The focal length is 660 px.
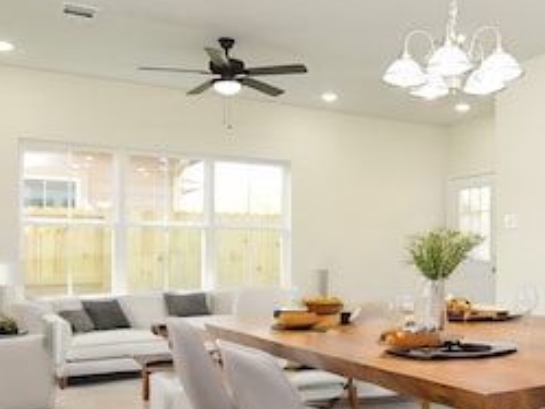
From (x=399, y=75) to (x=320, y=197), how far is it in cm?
484

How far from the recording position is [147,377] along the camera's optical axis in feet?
14.3

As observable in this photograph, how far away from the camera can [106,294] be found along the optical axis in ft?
21.9

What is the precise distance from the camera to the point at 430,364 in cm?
167

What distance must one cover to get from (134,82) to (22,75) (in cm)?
99

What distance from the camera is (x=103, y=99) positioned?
6.62 meters

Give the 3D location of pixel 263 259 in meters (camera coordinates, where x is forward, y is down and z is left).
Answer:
(7.37, 0.62, 0.06)

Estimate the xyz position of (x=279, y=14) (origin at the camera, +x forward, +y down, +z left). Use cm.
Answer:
(466, -133, -7)

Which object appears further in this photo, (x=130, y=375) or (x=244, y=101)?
(x=244, y=101)

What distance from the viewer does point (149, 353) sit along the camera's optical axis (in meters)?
5.57

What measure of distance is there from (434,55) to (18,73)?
4.83 meters

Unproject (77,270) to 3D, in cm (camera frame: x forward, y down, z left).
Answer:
(658, 64, 184)

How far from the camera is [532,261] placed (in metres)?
5.28

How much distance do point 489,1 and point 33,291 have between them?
4.73m

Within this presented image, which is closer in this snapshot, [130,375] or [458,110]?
[130,375]

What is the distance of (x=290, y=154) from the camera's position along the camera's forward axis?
292 inches

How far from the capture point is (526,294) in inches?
107

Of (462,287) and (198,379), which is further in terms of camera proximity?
(462,287)

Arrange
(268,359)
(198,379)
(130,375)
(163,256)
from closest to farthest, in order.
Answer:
(268,359) < (198,379) < (130,375) < (163,256)

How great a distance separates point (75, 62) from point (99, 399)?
2.95 metres

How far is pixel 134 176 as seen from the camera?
6860 millimetres

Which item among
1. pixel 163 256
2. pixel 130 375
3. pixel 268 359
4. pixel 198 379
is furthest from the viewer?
pixel 163 256

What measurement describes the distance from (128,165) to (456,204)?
156 inches
